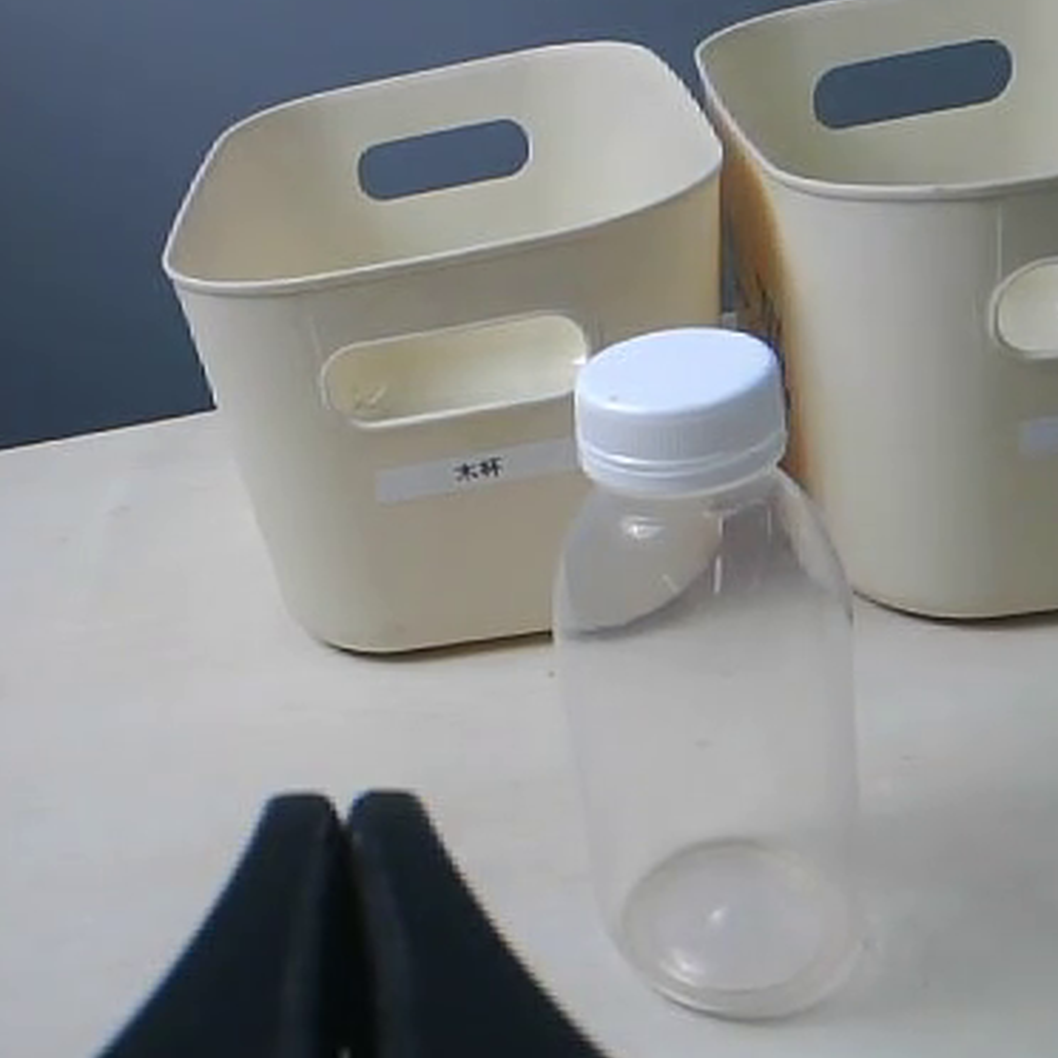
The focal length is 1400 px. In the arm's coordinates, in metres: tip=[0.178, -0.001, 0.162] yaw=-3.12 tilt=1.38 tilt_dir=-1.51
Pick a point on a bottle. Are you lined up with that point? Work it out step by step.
Bottle: at (703, 678)
Where the gripper would land if lowered straight down: below the picture
Gap right in the picture ≈ 0.062 m
Gap up in the picture ≈ 0.154 m
Picture right, in the arm's axes = (cos(yaw), sin(yaw)) = (cos(-3.12), sin(-3.12)) = (-1.000, -0.022)
Picture up, in the arm's axes = (-sin(yaw), cos(yaw)) = (0.022, -1.000)
Move = gap right × picture right + gap up × picture up = 0.062 × (-1.000, -0.022) + 0.154 × (0.022, -1.000) = (-0.059, -0.155) m
Target = tip + move = (0.178, -0.001) + (-0.059, -0.155) = (0.119, -0.156) m
Distance to move = √((-0.059)² + (-0.155)²) = 0.166 m
Lined up (within 0.02 m)? 0.166 ≥ 0.02, so no
